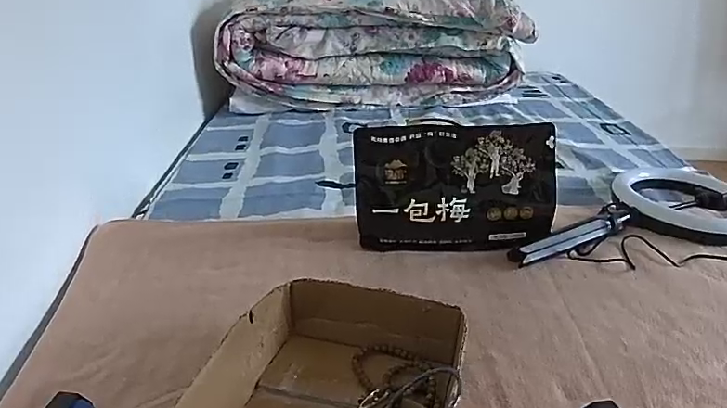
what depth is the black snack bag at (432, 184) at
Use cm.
It's 64.7 centimetres away.
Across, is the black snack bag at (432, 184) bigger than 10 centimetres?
yes
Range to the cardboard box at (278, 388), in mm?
Roughly 464 millimetres from the viewpoint.
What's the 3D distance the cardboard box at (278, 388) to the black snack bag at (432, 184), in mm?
Roughly 307 millimetres.
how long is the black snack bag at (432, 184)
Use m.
Roughly 0.236 metres.
